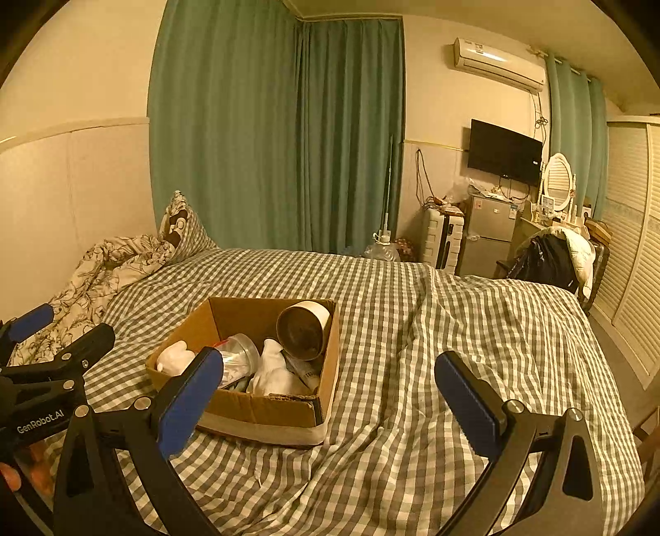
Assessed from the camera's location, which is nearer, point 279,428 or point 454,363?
point 454,363

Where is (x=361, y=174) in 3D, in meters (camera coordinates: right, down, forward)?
(0.283, -0.921, 2.147)

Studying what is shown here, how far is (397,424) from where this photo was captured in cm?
27.2

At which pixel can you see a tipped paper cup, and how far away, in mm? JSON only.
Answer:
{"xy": [303, 332], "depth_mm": 400}

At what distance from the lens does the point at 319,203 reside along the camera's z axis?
235.6cm

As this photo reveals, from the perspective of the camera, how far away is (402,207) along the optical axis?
2157 millimetres

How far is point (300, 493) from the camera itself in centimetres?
19.7

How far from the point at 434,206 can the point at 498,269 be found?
69.4 centimetres

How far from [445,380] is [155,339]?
482mm

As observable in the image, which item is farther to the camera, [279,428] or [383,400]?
[383,400]

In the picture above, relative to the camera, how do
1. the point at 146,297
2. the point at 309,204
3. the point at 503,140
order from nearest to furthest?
1. the point at 146,297
2. the point at 503,140
3. the point at 309,204

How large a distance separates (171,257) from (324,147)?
1954 millimetres

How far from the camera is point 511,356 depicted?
313 mm

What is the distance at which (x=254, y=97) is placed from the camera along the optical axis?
1.291m

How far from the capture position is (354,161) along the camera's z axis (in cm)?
212.1

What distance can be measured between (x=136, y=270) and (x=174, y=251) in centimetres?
12.6

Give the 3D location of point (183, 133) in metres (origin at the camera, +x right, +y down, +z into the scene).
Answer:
(-0.648, -0.638, 0.859)

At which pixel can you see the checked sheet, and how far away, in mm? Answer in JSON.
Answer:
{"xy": [433, 330], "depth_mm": 412}

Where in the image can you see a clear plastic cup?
(237, 356)

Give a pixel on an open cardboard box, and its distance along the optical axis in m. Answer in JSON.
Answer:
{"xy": [268, 407], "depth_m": 0.218}

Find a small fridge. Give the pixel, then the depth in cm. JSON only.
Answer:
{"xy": [487, 235], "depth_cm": 163.9}

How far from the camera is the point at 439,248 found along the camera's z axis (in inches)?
69.07
